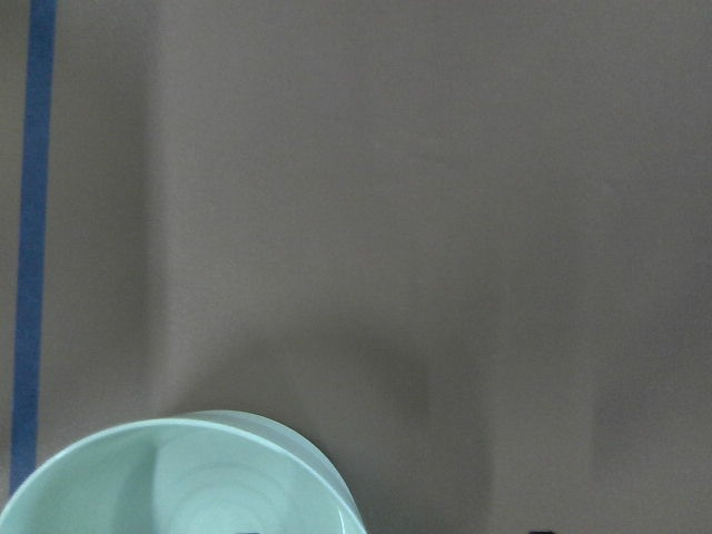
Q: Is it more than 29 cm from the camera to the spot at pixel (346, 288)? (yes/no)
A: No
Q: Give me the range from the camera to the spot at pixel (207, 38). Tell me briefly.
A: Somewhere near 18.7 cm.
Q: The spot at pixel (125, 118) from the spot at pixel (422, 318), distance? Answer in a sentence.
A: That's roughly 13.1 cm.
Q: What's the camera depth reading for the spot at pixel (422, 318)? Tell me briefly.
A: About 18.6 cm.
Q: Depth of the spot at pixel (248, 327) from the viewer? Answer in a sentence.
A: The depth is 18.9 cm.
